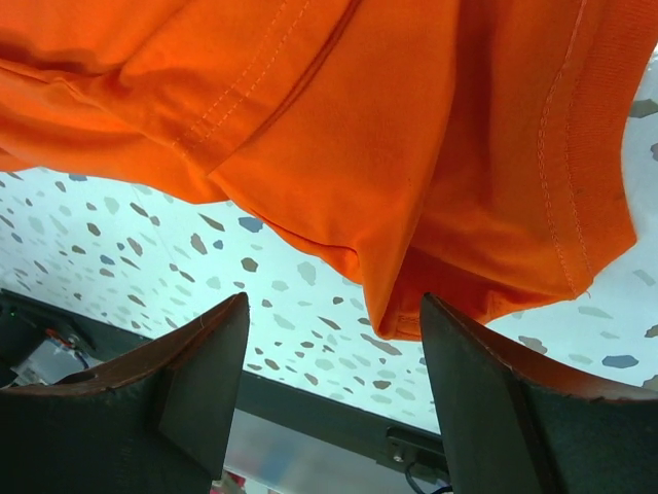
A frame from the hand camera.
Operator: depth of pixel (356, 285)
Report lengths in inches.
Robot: about 9.6 in
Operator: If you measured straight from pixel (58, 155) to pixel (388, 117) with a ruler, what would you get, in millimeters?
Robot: about 193 mm
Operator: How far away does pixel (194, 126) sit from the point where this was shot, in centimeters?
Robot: about 17.0 cm
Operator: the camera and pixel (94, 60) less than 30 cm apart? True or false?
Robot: true
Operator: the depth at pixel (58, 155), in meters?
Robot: about 0.226 m
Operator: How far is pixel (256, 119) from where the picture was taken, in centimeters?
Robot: about 16.5 cm
